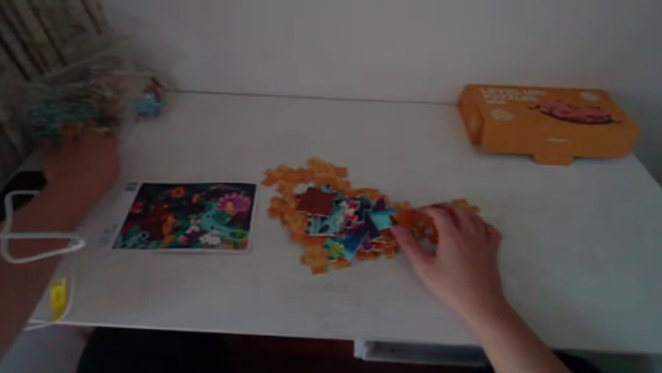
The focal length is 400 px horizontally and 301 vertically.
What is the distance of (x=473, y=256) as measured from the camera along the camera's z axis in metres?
0.450

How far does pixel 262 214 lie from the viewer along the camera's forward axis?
1.717 ft

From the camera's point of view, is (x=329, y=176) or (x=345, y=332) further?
(x=329, y=176)

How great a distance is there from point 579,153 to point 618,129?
80 millimetres

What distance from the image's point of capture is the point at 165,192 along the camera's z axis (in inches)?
21.33

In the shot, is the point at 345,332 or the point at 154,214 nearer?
the point at 345,332

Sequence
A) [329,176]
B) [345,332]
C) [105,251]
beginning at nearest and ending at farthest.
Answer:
[345,332]
[105,251]
[329,176]

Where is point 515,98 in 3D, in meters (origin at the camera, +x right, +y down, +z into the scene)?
(0.291, -0.186, 0.617)

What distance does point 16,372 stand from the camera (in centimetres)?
54.0

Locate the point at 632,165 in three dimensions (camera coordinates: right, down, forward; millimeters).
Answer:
(442, -46, 609)

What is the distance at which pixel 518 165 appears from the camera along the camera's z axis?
60.3cm

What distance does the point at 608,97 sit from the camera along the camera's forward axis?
63.5 cm

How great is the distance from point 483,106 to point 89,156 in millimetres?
543

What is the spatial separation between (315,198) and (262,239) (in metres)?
0.089

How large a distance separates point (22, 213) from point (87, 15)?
362 millimetres

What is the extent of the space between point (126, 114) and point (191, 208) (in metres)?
0.233

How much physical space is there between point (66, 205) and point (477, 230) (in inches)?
17.35

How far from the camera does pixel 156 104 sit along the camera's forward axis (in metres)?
0.616

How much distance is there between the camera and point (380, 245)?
48.5 cm

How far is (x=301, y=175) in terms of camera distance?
569mm

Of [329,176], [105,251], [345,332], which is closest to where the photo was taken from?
[345,332]

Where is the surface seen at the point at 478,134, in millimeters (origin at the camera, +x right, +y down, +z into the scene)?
(219, -106, 596)

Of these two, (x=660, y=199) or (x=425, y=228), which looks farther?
(x=660, y=199)
